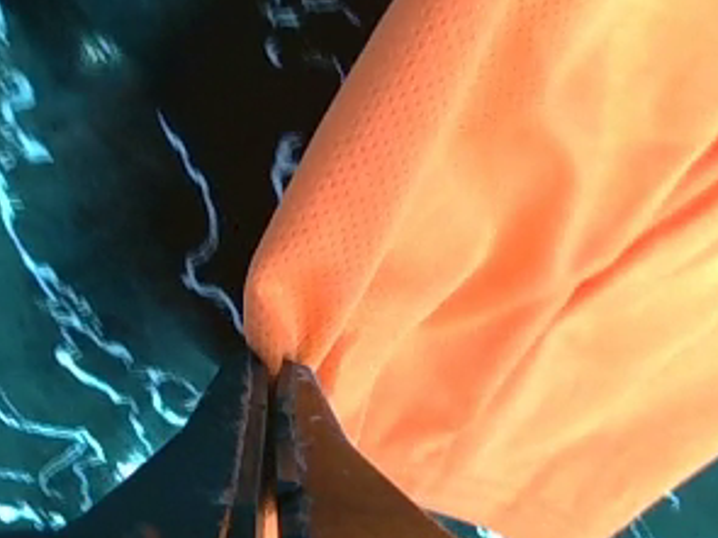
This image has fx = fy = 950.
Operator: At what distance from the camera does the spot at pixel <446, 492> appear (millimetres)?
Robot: I'd say 264 mm.
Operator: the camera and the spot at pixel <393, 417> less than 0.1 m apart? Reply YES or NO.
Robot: NO
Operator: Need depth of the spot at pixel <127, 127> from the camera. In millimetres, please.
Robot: Roughly 166 mm from the viewpoint.
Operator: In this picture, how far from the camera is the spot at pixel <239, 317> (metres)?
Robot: 0.21 m or so.
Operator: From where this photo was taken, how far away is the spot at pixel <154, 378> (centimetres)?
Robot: Estimated at 21 cm.
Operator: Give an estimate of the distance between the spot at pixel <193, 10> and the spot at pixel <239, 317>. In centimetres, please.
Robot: About 8 cm, straight-line.
